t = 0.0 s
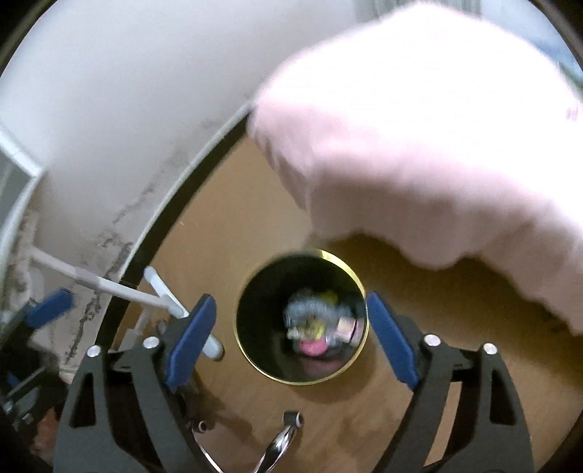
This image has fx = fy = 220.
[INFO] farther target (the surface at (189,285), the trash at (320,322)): The surface at (189,285)
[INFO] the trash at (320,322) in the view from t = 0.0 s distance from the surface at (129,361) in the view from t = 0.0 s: 49.8 cm
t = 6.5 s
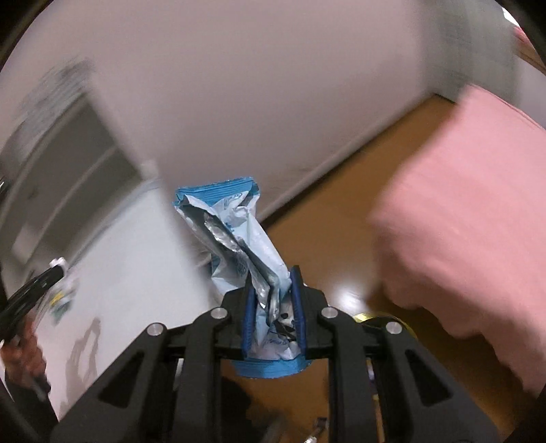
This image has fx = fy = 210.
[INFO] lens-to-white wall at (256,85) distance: 67.0 cm
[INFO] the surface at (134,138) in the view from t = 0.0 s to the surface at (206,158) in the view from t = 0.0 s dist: 36.2 cm
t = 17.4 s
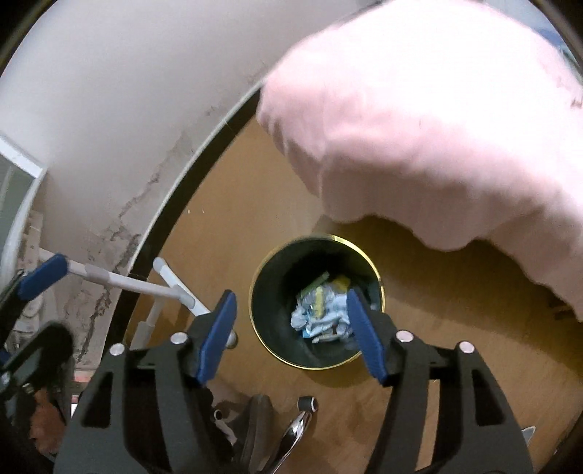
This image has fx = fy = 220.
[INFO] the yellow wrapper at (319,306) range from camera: 52.5 cm
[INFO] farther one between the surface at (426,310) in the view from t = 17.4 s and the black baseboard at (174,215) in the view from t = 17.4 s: The black baseboard at (174,215) in the view from t = 17.4 s
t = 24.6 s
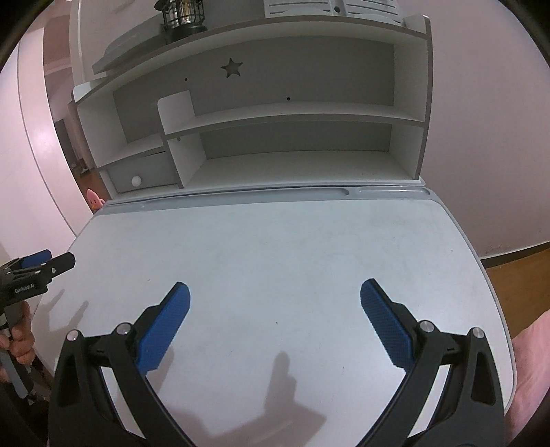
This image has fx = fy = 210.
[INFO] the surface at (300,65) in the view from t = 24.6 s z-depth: 35.2 cm
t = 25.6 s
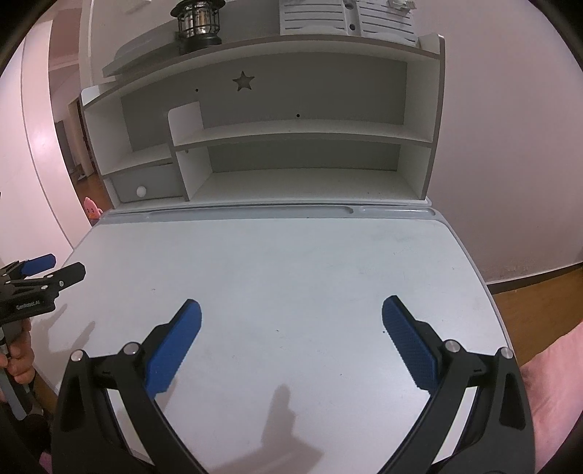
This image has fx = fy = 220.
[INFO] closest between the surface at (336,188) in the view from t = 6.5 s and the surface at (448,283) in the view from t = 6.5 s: The surface at (448,283) in the view from t = 6.5 s
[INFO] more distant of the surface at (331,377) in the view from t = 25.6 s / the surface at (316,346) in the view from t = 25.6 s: The surface at (316,346) in the view from t = 25.6 s
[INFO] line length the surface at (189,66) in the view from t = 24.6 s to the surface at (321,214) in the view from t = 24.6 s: 44.5 cm
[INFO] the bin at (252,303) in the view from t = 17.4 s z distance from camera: 41.0 cm
